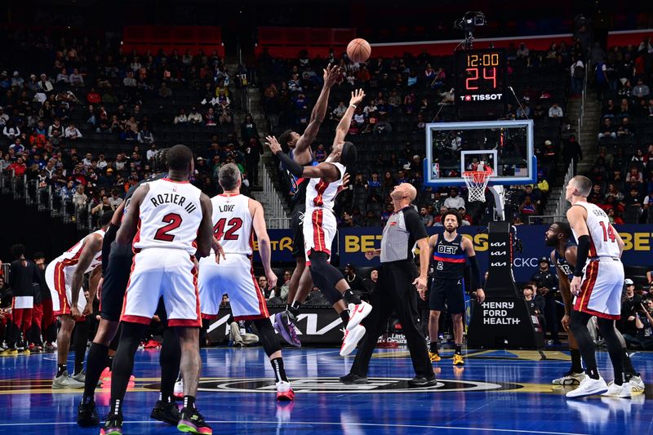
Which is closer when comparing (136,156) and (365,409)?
(365,409)

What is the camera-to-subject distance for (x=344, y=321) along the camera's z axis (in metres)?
9.89

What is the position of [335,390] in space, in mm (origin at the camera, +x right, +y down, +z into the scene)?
(93, 1875, 9555)

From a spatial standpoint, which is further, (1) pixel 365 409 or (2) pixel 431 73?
(2) pixel 431 73

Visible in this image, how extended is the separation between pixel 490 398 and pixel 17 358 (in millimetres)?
10081

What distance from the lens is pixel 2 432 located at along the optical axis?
693cm

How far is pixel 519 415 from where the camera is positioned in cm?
757

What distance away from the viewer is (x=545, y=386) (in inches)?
394

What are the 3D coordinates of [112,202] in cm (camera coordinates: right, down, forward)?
(-555, -38, 2284)

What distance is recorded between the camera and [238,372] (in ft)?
39.7

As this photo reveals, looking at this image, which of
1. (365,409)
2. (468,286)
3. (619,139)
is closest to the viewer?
(365,409)

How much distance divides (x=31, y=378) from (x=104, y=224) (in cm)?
356

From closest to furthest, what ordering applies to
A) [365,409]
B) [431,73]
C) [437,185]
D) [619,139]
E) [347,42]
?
[365,409], [437,185], [619,139], [431,73], [347,42]

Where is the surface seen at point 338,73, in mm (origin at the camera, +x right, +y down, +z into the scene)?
(129, -1572, 9594)

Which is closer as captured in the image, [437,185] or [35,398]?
[35,398]

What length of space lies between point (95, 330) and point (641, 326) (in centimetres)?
1119

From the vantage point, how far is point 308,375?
11531 mm

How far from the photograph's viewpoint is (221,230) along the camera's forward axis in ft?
28.6

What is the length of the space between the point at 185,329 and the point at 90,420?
1193 mm

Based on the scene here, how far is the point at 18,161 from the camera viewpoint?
79.2 feet

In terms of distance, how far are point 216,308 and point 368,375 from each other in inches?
125

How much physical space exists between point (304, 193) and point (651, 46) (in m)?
24.0

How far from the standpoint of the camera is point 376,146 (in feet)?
92.6
